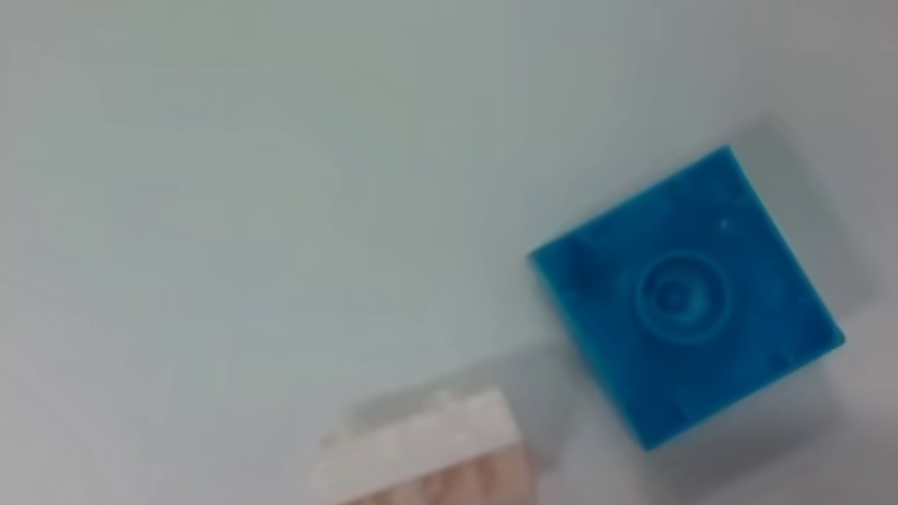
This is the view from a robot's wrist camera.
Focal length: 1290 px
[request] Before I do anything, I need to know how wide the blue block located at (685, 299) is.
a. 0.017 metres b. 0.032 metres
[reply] b. 0.032 metres
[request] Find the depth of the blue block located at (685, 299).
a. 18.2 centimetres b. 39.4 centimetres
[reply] a. 18.2 centimetres
